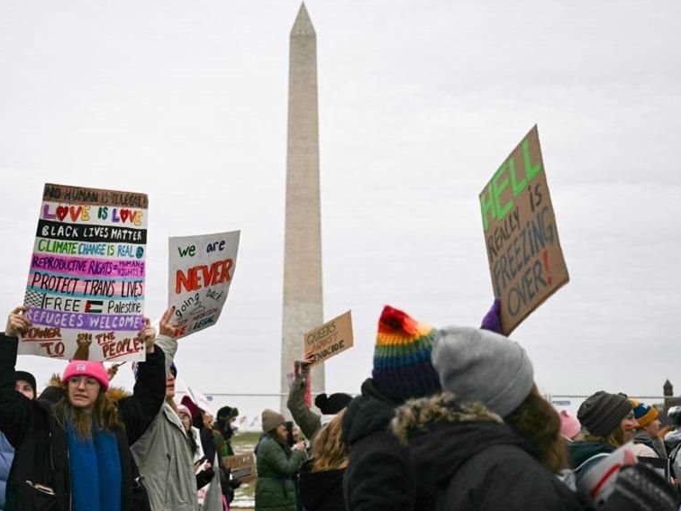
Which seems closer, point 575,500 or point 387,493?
point 575,500

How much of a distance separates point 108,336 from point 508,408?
355 centimetres

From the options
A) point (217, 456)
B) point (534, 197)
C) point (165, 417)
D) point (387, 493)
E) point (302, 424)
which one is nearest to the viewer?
point (387, 493)

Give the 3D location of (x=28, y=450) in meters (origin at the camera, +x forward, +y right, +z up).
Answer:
(4.73, -1.38, -0.86)

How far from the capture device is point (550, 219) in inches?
129

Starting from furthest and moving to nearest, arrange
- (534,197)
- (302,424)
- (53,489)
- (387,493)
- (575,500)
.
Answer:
(302,424)
(53,489)
(534,197)
(387,493)
(575,500)

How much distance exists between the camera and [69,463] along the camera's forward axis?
489 cm

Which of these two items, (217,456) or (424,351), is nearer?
(424,351)

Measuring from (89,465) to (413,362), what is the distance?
7.78 ft

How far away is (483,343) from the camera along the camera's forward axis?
2.63 m

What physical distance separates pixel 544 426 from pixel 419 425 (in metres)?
0.31

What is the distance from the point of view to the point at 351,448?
3259mm

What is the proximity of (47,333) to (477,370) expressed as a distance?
354cm

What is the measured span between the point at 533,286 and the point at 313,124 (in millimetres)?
27410

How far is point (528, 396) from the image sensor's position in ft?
8.67

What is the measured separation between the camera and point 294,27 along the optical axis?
1207 inches

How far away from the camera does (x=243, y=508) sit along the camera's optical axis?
18.0 m

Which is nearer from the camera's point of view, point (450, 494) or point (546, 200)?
point (450, 494)

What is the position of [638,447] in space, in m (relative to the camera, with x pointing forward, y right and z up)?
(5.34, 1.49, -0.96)

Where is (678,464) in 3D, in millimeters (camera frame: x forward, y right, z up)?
(6809, 2165, -1338)

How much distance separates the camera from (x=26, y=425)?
4.78 meters

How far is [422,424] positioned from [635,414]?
494 cm

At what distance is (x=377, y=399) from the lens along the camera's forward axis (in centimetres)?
324
